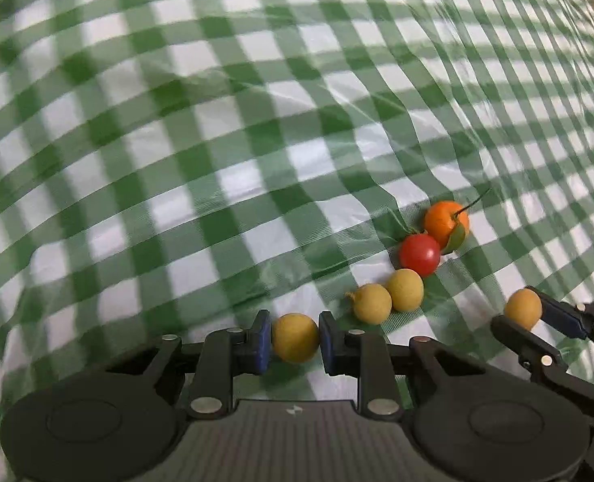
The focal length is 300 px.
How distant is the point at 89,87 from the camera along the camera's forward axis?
0.563ft

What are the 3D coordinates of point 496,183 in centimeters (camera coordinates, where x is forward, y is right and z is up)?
(25.2, 20.3, 5.9)

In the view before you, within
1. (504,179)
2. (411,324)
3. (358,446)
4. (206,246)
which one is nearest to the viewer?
(358,446)

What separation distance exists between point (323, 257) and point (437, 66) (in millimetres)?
254

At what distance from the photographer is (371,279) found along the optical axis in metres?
0.21

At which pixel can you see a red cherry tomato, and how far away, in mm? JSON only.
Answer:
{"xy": [420, 255], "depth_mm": 200}

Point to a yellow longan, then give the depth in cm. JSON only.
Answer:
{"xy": [295, 337], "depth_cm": 12.7}

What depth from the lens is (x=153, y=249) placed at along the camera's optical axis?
0.21 meters

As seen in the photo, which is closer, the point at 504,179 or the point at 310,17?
the point at 310,17

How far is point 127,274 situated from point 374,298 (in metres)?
0.18

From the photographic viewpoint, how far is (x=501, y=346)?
17.3 centimetres

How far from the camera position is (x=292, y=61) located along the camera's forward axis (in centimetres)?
23.0

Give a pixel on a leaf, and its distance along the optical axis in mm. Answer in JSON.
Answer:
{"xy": [456, 238], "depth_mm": 205}

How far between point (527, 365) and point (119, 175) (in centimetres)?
31.9

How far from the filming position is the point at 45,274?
184 mm

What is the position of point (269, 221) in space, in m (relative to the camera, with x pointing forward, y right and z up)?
(0.225, -0.021, 0.015)

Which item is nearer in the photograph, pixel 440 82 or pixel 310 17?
pixel 310 17

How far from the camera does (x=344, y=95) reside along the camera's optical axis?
245 millimetres

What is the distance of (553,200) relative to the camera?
25.1 cm

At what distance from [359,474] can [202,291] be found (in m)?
0.18
